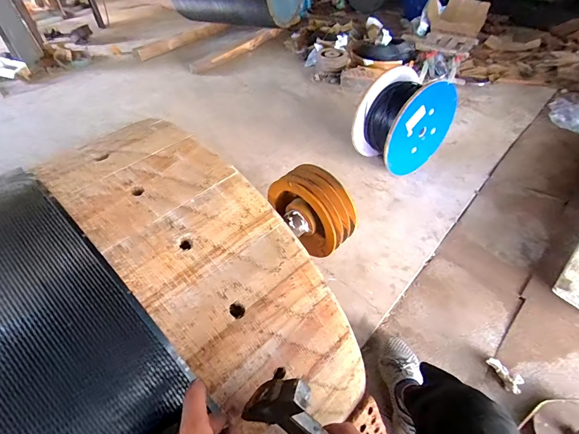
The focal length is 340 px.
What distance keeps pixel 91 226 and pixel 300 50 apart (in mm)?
2636

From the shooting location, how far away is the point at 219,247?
38.1 centimetres

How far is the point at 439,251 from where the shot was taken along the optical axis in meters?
1.233

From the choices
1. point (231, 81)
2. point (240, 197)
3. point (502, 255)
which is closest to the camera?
point (240, 197)

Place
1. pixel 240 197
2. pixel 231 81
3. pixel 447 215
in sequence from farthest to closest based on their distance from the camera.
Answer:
1. pixel 231 81
2. pixel 447 215
3. pixel 240 197

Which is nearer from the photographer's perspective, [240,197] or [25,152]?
[240,197]

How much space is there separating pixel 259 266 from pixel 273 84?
6.783 feet

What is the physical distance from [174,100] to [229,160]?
2.244 ft

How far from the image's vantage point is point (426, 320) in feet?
3.506

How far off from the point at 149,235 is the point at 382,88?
1.260 metres

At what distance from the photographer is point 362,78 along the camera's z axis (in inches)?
83.15

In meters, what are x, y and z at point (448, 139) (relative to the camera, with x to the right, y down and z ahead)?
(0.800, -0.388, 1.722)

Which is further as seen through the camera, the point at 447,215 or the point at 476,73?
the point at 476,73

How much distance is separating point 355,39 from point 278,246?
2552 mm

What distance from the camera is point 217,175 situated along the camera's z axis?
1.389ft

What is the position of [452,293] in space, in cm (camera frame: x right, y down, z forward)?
(52.6, 24.9, 111.1)

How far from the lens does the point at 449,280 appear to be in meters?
1.147

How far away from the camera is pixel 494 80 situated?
83.03 inches

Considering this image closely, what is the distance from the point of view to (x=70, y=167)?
434 mm

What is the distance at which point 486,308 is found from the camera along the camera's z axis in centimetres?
107.5

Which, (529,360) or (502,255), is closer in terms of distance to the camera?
(529,360)

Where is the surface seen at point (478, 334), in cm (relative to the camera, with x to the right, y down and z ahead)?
(55.7, 34.6, 101.4)

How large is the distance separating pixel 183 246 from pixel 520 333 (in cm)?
108.1
